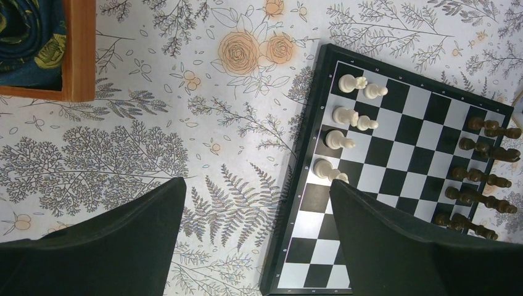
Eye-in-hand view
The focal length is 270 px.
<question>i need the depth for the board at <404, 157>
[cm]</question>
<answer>30.8 centimeters.</answer>
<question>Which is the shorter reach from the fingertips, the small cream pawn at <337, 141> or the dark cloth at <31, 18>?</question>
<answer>The small cream pawn.</answer>
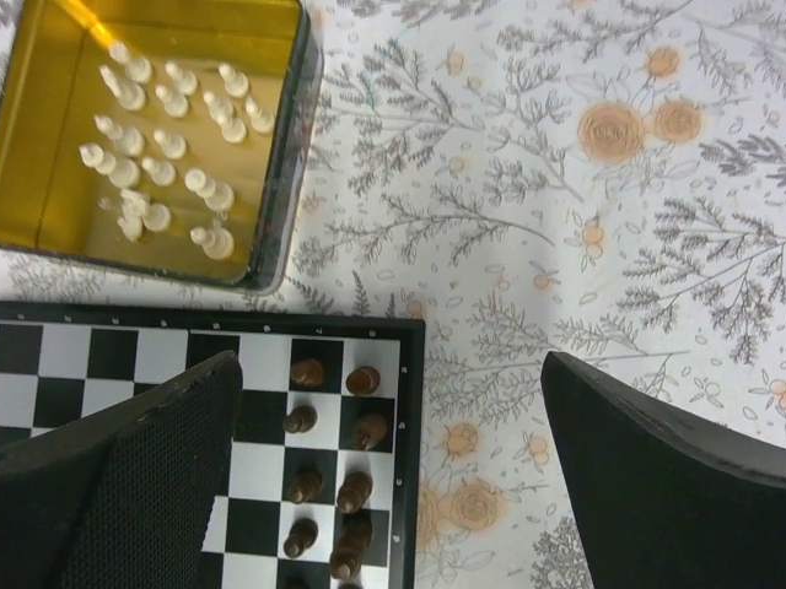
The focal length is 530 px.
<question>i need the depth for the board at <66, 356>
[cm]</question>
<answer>32.5 centimeters.</answer>
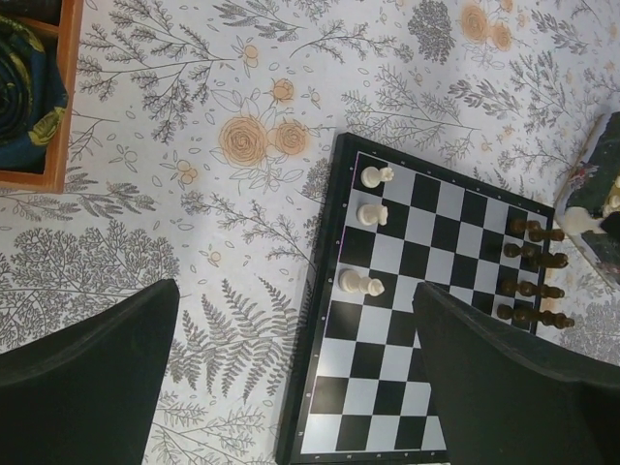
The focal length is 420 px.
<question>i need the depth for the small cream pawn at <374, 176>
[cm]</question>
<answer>34.8 centimeters.</answer>
